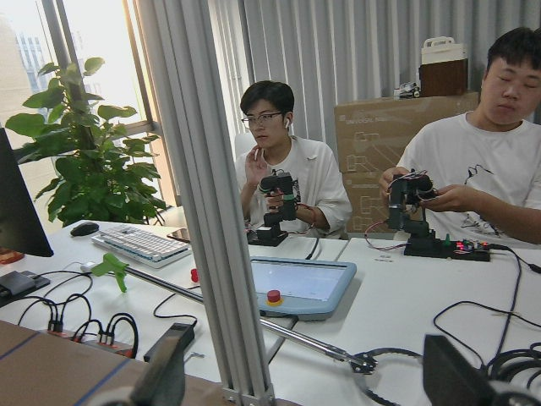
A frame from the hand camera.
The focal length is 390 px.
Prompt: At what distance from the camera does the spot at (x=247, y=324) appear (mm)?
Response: Estimated at 458 mm.

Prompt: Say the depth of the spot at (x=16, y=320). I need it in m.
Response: Looks like 0.936 m.

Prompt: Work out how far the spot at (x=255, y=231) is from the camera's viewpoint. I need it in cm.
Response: That's 124.5 cm.

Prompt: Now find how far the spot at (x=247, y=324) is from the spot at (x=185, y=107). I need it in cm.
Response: Roughly 25.2 cm.

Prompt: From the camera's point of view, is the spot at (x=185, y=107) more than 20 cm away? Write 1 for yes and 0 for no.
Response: 1

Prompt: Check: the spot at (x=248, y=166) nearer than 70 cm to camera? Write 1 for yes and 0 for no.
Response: 0

